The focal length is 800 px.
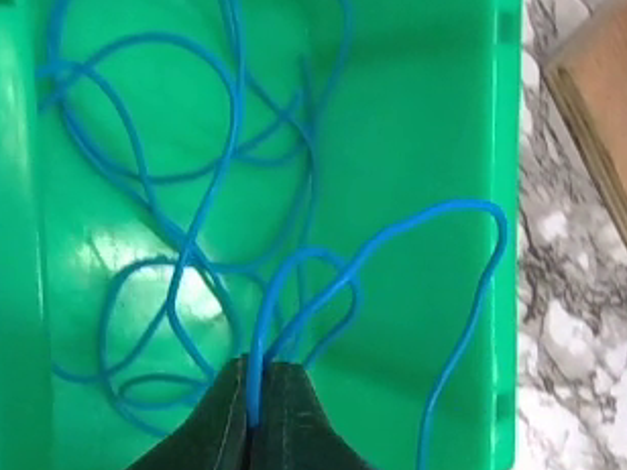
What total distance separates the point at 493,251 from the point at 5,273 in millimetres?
108

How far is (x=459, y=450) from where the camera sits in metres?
0.194

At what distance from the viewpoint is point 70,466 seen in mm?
212

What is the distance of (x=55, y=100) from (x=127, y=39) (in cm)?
2.5

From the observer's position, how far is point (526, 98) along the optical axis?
0.977ft

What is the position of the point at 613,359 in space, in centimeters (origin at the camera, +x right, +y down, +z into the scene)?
(12.7, 5.3, 33.7)

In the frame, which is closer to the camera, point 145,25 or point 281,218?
point 145,25

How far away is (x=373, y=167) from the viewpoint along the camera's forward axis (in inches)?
8.50

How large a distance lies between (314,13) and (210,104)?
1.61 inches

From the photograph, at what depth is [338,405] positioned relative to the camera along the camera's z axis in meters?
0.230

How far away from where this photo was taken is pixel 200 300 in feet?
0.754

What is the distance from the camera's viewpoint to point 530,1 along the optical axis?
29.5 centimetres

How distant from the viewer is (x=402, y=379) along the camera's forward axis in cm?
21.1

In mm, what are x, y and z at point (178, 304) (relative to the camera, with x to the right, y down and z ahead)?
(-39, 20, 226)

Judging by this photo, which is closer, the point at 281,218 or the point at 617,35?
the point at 281,218

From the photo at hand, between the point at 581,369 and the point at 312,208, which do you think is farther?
the point at 581,369

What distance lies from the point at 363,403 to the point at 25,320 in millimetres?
116
